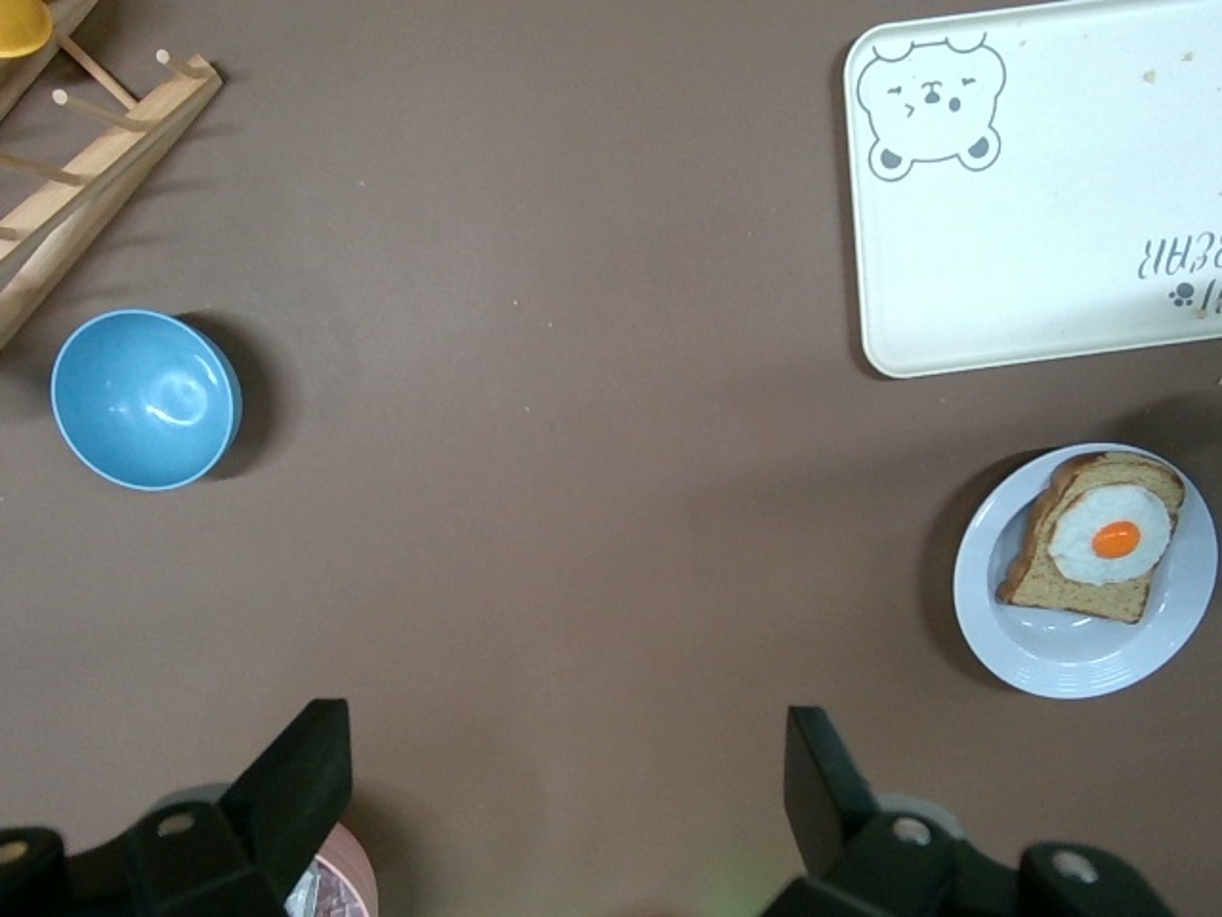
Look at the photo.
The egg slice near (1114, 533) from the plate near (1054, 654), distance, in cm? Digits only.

12

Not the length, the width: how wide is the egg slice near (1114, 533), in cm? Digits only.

10

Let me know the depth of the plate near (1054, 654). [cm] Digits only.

63

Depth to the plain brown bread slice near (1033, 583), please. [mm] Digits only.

594

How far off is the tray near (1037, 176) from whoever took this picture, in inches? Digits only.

23

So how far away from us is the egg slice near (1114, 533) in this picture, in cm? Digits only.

58

